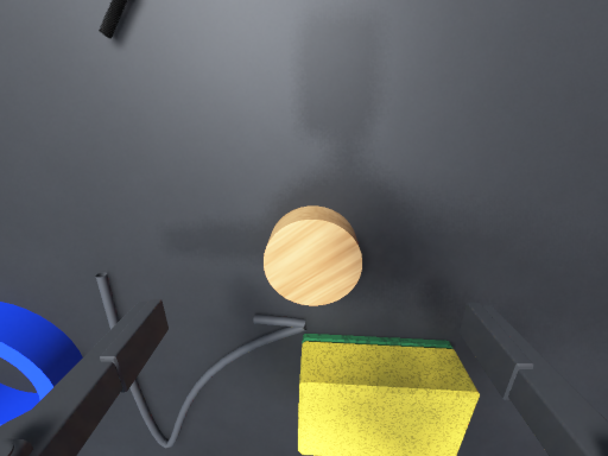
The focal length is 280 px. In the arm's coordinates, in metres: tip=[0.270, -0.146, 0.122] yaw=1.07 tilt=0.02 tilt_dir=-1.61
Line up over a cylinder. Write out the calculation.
Cylinder: at (312, 257)
Spot straight below the gripper: (313, 258)
Error right in the picture ≈ 0.000 m
Error up in the picture ≈ 0.001 m
Picture right, in the arm's axes = (cos(yaw), sin(yaw)) = (cos(1.07), sin(1.07)) = (0.480, 0.877)
Picture up, in the arm's axes = (-sin(yaw), cos(yaw)) = (-0.877, 0.480)
Move = error right * picture right + error up * picture up = 0.000 * (0.480, 0.877) + 0.001 * (-0.877, 0.480) = (-0.001, 0.000) m
Goal = tip + move = (0.270, -0.146) + (-0.001, 0.000) = (0.269, -0.146) m
Distance to move = sqrt((-0.001)^2 + 0.000^2) = 0.001 m
Lined up already (within 0.02 m)? 0.001 < 0.02, so yes
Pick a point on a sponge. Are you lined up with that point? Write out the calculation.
Sponge: at (382, 397)
Spot straight below the gripper: (313, 258)
Error right in the picture ≈ 0.038 m
Error up in the picture ≈ -0.073 m
Picture right, in the arm's axes = (cos(yaw), sin(yaw)) = (cos(1.07), sin(1.07)) = (0.480, 0.877)
Picture up, in the arm's axes = (-sin(yaw), cos(yaw)) = (-0.877, 0.480)
Move = error right * picture right + error up * picture up = 0.038 * (0.480, 0.877) + (-0.073) * (-0.877, 0.480) = (0.082, -0.002) m
Goal = tip + move = (0.270, -0.146) + (0.082, -0.002) = (0.352, -0.148) m
Distance to move = sqrt(0.082^2 + (-0.002)^2) = 0.082 m
Lined up (within 0.02 m)? 0.082 >= 0.02, so no
